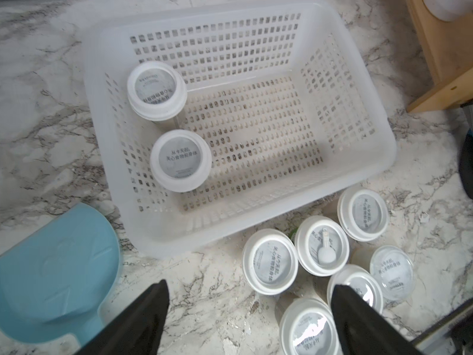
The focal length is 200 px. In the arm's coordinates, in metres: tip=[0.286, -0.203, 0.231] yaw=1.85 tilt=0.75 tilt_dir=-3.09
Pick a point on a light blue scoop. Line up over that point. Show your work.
Light blue scoop: at (51, 273)
Spot straight below the gripper: (220, 254)
Gap right in the picture ≈ -0.215 m
Gap up in the picture ≈ -0.017 m
Picture right, in the arm's axes = (cos(yaw), sin(yaw)) = (cos(1.85), sin(1.85)) = (-0.276, 0.961)
Picture up, in the arm's axes = (-sin(yaw), cos(yaw)) = (-0.961, -0.276)
Move = gap right × picture right + gap up × picture up = -0.215 × (-0.276, 0.961) + (-0.017) × (-0.961, -0.276) = (0.076, -0.202) m
Target = tip + move = (0.286, -0.203) + (0.076, -0.202) = (0.362, -0.405) m
Distance to move = √(0.076² + (-0.202)²) = 0.216 m
Lined up before moving (within 0.02 m)? 0.216 ≥ 0.02, so no
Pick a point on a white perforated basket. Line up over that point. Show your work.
White perforated basket: at (269, 18)
Spot straight below the gripper: (220, 254)
Gap right in the picture ≈ 0.055 m
Gap up in the picture ≈ 0.314 m
Picture right, in the arm's axes = (cos(yaw), sin(yaw)) = (cos(1.85), sin(1.85)) = (-0.276, 0.961)
Picture up, in the arm's axes = (-sin(yaw), cos(yaw)) = (-0.961, -0.276)
Move = gap right × picture right + gap up × picture up = 0.055 × (-0.276, 0.961) + 0.314 × (-0.961, -0.276) = (-0.317, -0.034) m
Target = tip + move = (0.286, -0.203) + (-0.317, -0.034) = (-0.031, -0.237) m
Distance to move = √((-0.317)² + (-0.034)²) = 0.319 m
Lined up before moving (within 0.02 m)? 0.319 ≥ 0.02, so no
